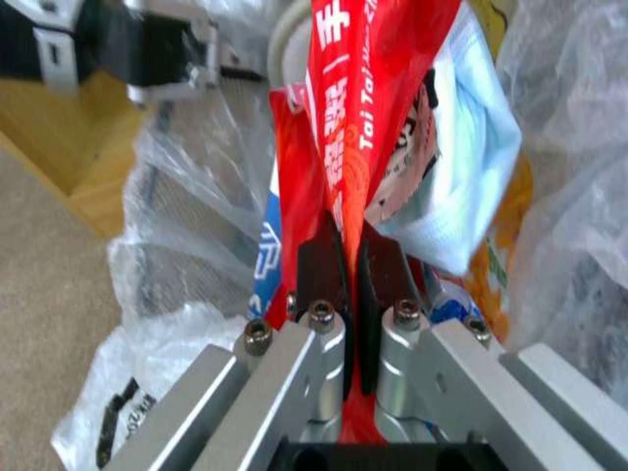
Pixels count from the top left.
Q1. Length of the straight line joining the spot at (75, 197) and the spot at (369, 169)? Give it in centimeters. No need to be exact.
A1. 60 centimetres

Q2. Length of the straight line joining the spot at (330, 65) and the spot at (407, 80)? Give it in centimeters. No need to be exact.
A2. 3 centimetres

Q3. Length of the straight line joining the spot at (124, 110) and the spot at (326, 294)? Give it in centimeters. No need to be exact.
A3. 68 centimetres

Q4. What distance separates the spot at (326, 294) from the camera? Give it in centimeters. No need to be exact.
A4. 10 centimetres

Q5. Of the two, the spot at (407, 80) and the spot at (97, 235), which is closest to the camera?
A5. the spot at (407, 80)

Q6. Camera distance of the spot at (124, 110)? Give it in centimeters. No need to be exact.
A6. 62 centimetres

